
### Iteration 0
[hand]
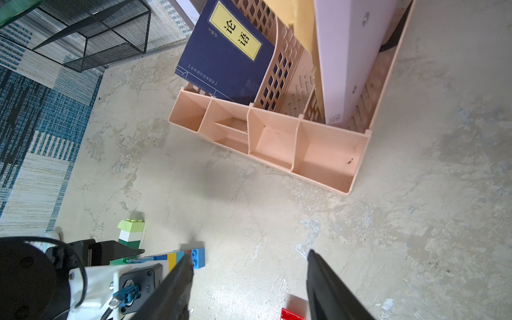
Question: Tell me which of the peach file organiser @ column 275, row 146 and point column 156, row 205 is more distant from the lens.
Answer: Farther: point column 156, row 205

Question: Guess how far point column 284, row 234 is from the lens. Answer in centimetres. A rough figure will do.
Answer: 32 centimetres from the camera.

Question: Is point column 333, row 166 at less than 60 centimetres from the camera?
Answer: yes

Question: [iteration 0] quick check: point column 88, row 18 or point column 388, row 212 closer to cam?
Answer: point column 388, row 212

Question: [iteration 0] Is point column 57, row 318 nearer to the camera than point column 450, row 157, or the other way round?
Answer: point column 57, row 318


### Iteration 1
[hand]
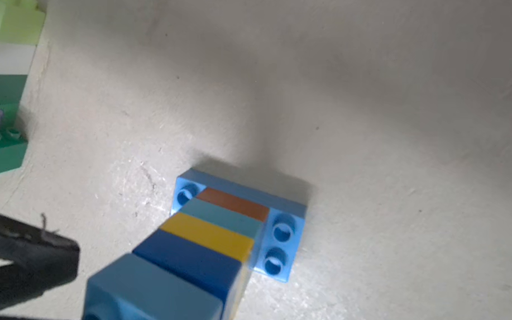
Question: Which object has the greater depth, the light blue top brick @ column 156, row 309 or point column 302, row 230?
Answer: Probably point column 302, row 230.

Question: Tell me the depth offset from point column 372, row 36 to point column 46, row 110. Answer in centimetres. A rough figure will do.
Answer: Point column 46, row 110 sits 3 centimetres further back.

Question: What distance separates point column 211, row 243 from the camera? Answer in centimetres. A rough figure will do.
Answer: Depth: 12 centimetres.

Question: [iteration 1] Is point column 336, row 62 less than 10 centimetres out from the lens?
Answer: no

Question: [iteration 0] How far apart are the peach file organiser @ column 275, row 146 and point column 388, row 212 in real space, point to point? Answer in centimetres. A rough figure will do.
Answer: I get 19 centimetres.

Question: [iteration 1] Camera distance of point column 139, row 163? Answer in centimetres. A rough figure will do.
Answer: 21 centimetres from the camera.

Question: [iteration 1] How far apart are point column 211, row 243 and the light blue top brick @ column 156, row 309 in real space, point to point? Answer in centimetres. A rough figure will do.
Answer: approx 4 centimetres

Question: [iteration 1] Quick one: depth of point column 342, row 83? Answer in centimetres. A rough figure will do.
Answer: I'd say 19 centimetres.

